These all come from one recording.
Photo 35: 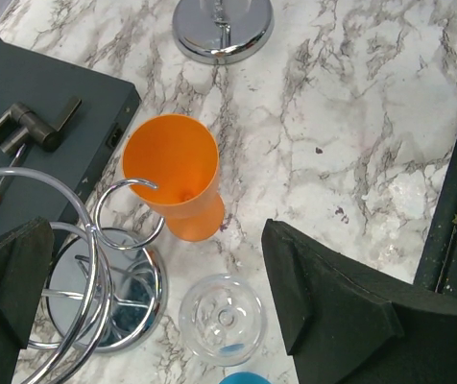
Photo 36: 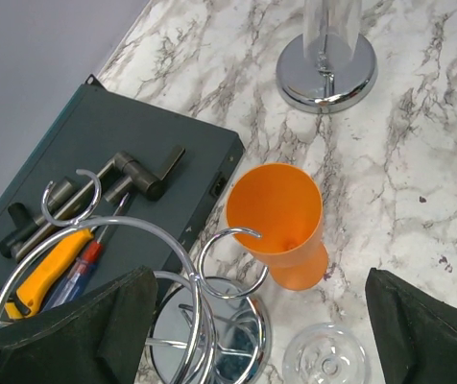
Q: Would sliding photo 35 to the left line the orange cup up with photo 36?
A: No.
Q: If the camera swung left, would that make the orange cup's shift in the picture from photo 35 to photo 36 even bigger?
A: Yes.
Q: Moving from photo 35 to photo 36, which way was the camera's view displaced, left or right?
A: Left.
